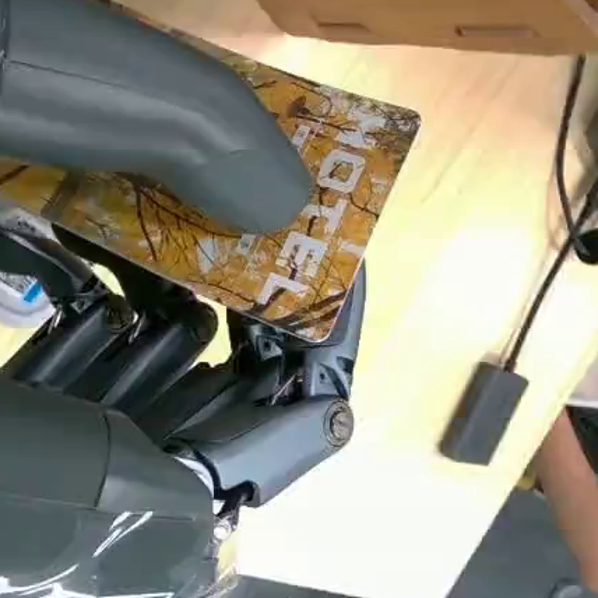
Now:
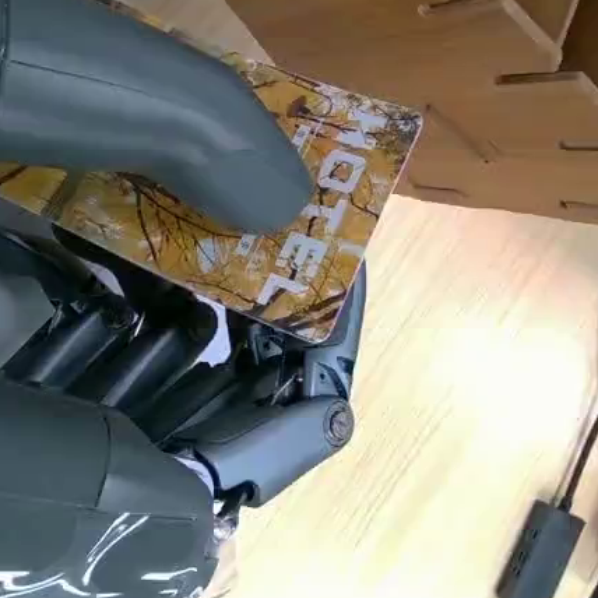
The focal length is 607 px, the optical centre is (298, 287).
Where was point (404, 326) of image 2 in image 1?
hidden
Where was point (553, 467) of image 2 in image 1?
[499, 332]
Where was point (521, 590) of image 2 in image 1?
[464, 446]
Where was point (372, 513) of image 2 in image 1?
hidden
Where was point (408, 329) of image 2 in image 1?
hidden
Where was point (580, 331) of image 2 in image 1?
[527, 193]
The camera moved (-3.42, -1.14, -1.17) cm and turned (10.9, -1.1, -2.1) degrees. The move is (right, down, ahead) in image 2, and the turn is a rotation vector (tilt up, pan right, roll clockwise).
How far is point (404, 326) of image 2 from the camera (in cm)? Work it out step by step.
Same point in image 1: hidden, so can't triangulate
Depth by eye ≈ 31.6 cm
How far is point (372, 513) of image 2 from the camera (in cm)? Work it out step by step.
Same point in image 1: hidden, so can't triangulate
Depth by eye ≈ 33.7 cm
